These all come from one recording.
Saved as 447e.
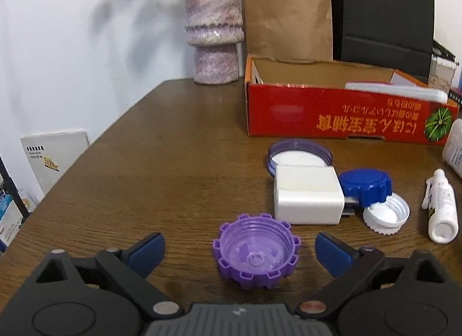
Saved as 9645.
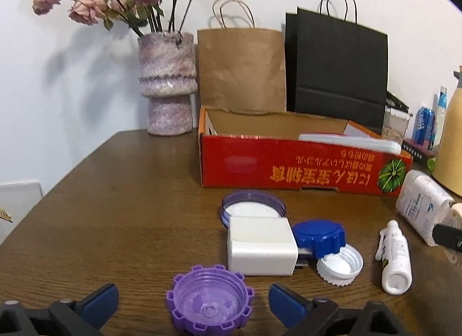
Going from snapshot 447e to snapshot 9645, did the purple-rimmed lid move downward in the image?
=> Yes
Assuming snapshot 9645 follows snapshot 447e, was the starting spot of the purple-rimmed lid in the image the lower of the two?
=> No
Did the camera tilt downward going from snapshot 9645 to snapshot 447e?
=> Yes
